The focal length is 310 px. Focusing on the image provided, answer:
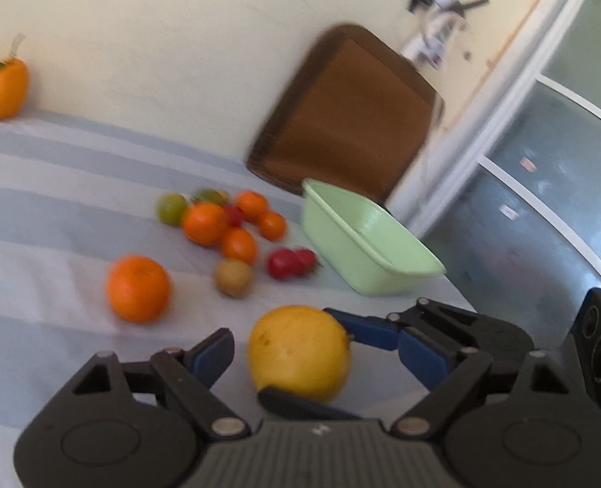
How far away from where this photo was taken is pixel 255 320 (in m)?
0.224

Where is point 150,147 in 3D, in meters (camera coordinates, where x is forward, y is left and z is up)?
(0.384, 0.208, 0.134)

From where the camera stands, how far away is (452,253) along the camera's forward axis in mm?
688

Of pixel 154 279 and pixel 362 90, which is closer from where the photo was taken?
pixel 154 279

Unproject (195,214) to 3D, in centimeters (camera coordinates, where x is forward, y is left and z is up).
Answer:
(24.1, 8.4, 2.4)

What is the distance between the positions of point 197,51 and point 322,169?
12.90 inches

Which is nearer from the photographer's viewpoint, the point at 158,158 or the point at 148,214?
the point at 148,214

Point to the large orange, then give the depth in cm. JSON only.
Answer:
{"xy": [138, 289], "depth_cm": 15.6}

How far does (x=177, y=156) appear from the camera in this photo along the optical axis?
40.1cm

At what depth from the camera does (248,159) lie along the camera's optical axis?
0.528m

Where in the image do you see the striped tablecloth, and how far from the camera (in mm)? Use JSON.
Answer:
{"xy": [53, 224], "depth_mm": 181}

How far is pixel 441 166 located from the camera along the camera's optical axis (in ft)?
2.343

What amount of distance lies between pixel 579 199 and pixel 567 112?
0.698ft

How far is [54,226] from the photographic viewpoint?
18.0 centimetres

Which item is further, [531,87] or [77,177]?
[531,87]

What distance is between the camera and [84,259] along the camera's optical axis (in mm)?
177

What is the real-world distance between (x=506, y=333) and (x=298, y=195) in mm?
416

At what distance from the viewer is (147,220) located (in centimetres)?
24.9

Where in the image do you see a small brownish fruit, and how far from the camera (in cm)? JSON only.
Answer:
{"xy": [233, 278], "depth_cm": 21.9}

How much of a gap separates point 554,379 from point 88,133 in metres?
0.472
